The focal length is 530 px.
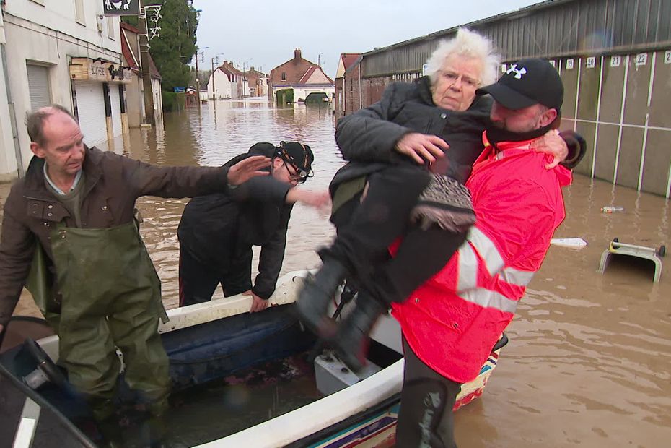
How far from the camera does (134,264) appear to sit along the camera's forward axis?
2.65 meters

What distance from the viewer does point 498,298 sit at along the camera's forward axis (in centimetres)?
196

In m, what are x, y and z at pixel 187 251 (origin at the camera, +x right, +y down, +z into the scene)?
(-1.04, 0.19, 3.76)

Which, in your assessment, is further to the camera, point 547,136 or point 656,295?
point 656,295

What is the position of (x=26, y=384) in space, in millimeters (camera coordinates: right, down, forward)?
(-1410, 732, 2438)

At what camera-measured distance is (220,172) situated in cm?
289

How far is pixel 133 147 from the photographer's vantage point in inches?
721

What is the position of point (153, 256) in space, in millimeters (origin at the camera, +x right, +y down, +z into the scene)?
(-2402, 433, 7047)

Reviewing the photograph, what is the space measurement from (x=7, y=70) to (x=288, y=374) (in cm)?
973

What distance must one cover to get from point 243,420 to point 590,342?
124 inches

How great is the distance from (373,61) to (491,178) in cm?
2485

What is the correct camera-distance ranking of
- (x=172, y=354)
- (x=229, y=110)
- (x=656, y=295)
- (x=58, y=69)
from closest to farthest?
1. (x=172, y=354)
2. (x=656, y=295)
3. (x=58, y=69)
4. (x=229, y=110)

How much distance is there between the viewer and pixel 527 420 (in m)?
3.71

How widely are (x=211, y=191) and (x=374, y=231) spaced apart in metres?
1.38

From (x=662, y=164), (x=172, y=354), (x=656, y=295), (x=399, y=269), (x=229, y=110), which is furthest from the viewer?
(x=229, y=110)

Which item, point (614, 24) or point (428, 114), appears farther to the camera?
point (614, 24)

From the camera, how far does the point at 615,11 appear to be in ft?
35.2

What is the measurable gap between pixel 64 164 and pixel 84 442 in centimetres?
122

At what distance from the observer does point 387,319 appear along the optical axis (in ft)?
12.0

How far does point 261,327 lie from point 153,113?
1045 inches

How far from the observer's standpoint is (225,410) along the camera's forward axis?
3520 mm

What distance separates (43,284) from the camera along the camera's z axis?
2602mm
